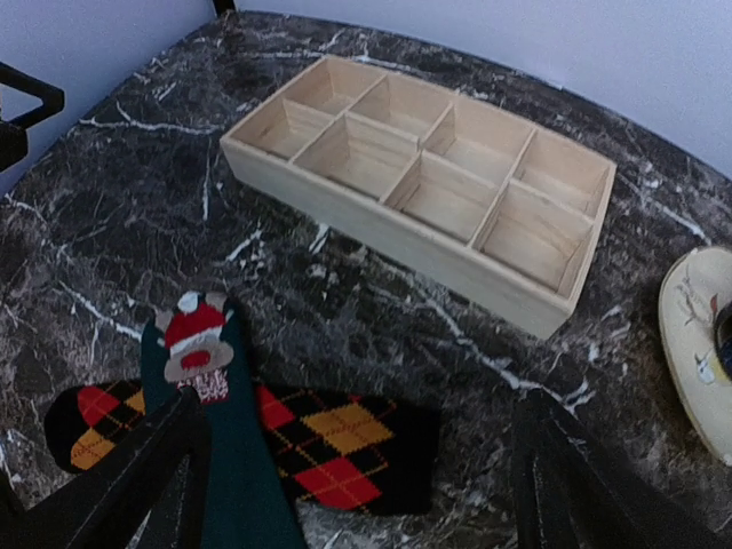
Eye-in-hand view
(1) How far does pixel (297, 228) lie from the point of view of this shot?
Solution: 32.8cm
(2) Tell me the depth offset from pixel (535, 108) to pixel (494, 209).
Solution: -12.2cm
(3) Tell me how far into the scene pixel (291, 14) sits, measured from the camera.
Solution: 58.0cm
